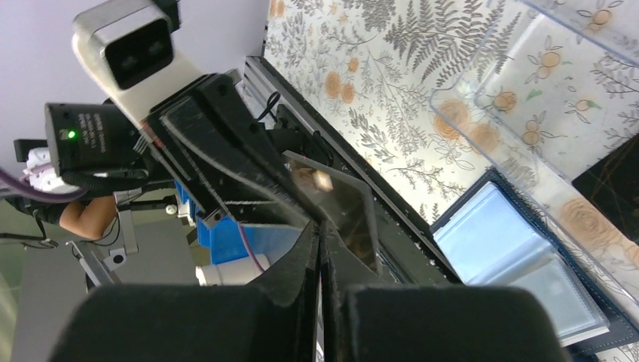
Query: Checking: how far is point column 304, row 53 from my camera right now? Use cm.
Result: The estimated depth of point column 304, row 53 from the camera is 55 cm.
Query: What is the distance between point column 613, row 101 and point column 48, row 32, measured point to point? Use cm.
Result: Measured in 3D, the distance from point column 613, row 101 to point column 48, row 32 is 78 cm.
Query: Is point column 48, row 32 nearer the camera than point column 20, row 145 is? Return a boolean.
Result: false
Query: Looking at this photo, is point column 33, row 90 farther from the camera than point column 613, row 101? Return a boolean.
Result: true
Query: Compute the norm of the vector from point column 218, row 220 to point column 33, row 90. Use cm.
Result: A straight line from point column 218, row 220 to point column 33, row 90 would be 62 cm long.
